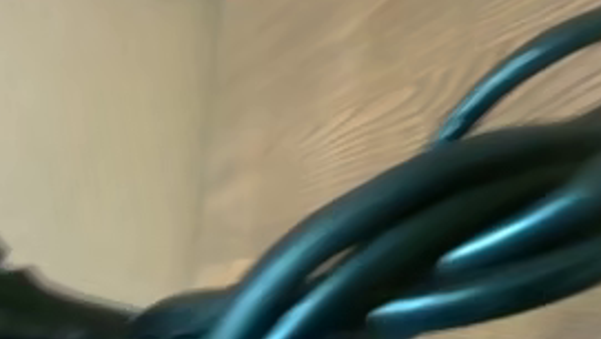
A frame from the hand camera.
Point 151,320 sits 11.6 cm from the camera.
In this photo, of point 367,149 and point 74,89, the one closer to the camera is point 367,149.
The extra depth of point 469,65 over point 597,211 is 40.9 cm.
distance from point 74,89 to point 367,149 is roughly 48.0 cm
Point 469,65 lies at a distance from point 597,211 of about 42.4 cm.
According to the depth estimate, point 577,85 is 40.2 cm from the camera.
